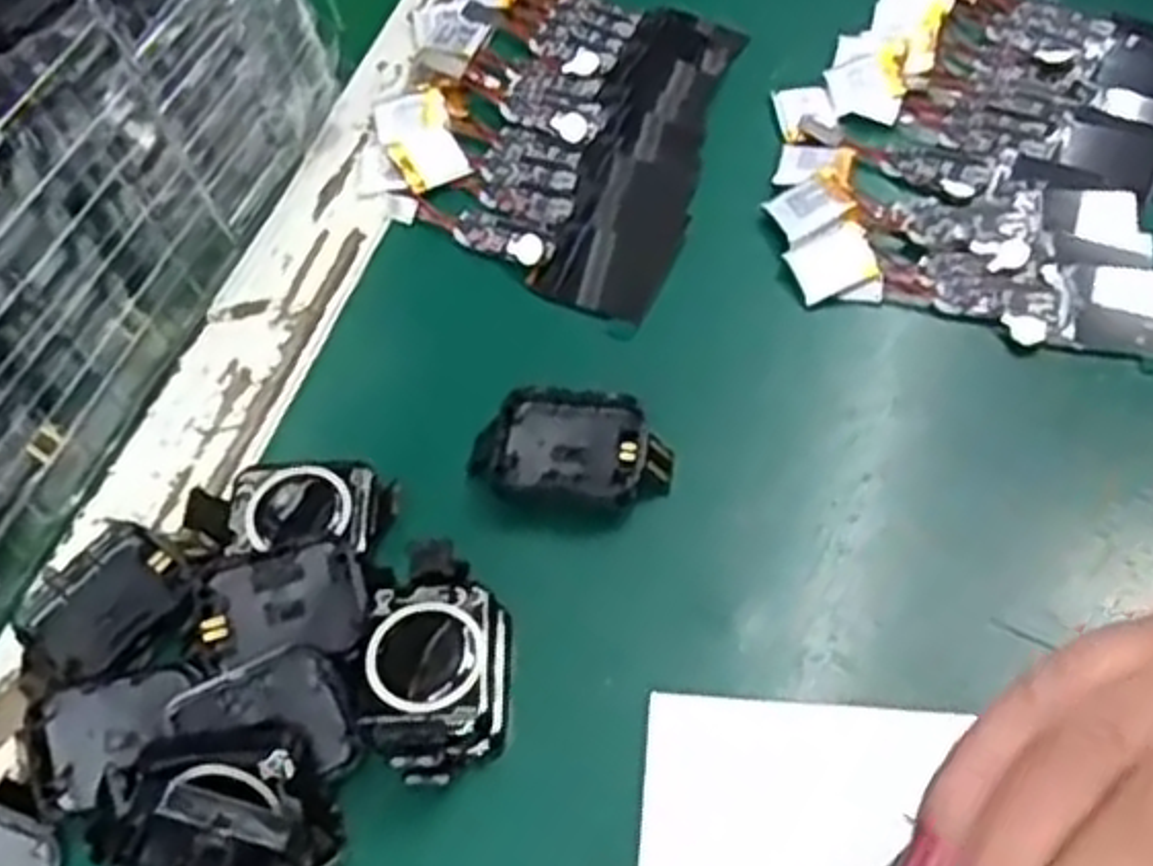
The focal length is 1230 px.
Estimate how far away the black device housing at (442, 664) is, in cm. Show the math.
Opposite edges: (433, 541), (433, 786)
Actual size ≈ 6.0 cm
Size in the image = 786 − 541 = 245 px
Depth = focal length × actual size / size in the image = 1230 × 6.0 / 245 = 30.1 cm
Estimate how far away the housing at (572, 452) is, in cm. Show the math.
Opposite edges: (474, 441), (674, 463)
Actual size ≈ 5.6 cm
Size in the image = √((674 − 474)² + (463 − 441)²) = 201 px
Depth = focal length × actual size / size in the image = 1230 × 5.6 / 201 = 34.3 cm
